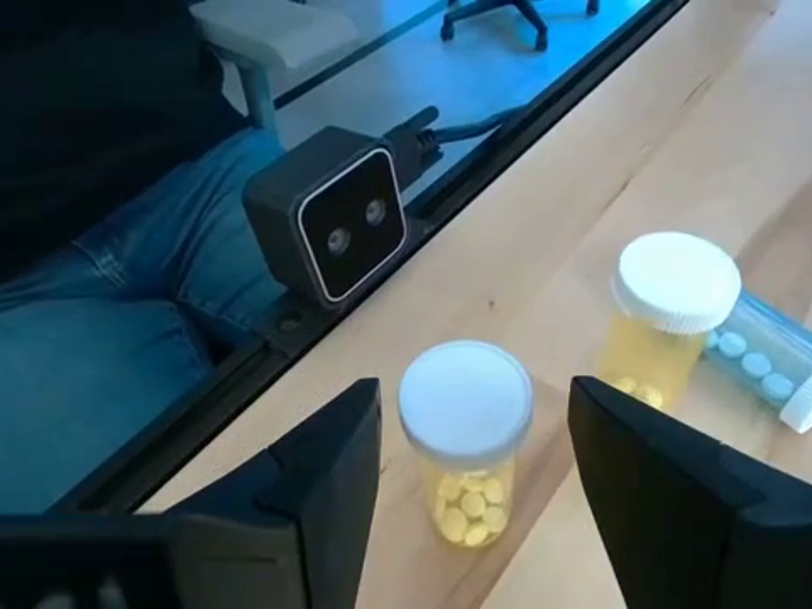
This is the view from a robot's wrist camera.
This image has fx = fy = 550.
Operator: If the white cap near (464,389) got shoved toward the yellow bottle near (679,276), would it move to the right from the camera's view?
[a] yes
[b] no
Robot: a
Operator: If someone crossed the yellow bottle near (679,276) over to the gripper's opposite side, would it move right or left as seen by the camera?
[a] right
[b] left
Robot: b
